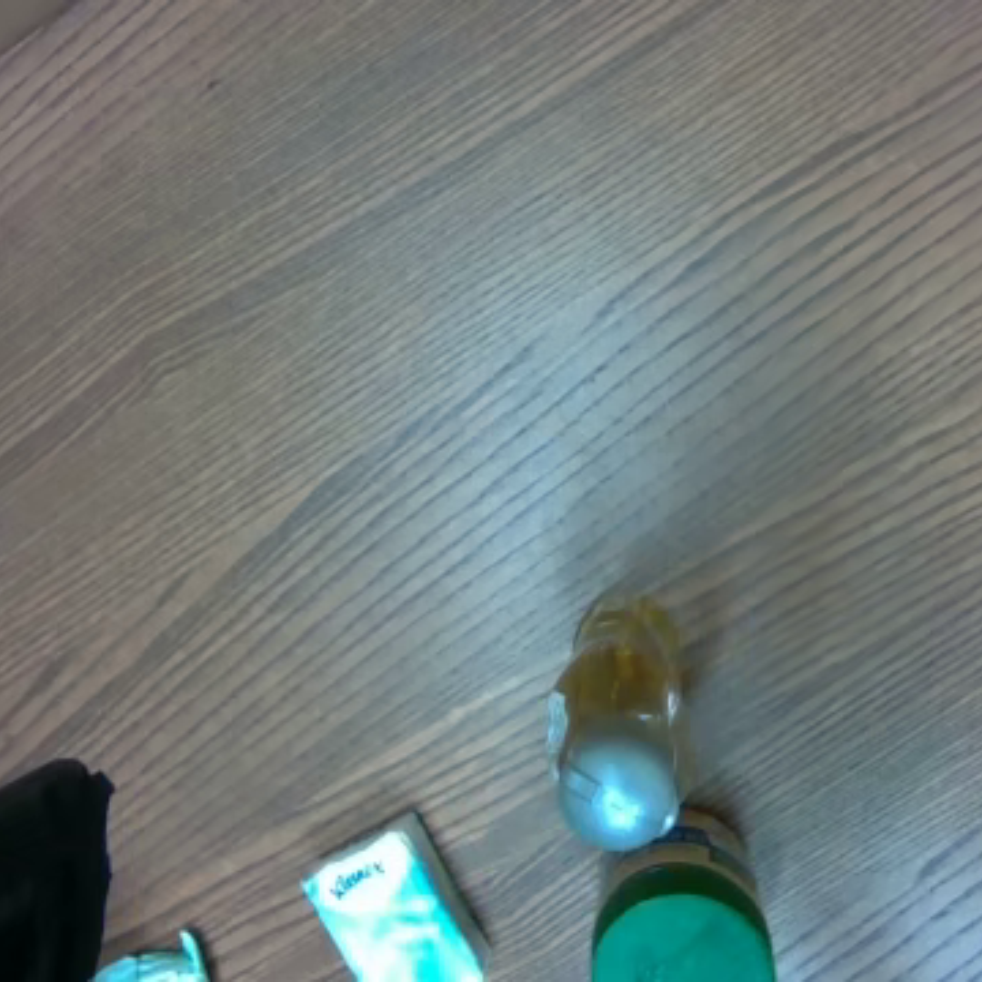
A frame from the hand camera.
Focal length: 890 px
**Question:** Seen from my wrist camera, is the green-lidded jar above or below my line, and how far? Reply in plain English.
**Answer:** Target offset 19.8 cm down.

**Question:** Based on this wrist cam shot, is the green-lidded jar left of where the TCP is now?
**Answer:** no

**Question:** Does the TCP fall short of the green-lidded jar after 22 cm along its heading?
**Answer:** no

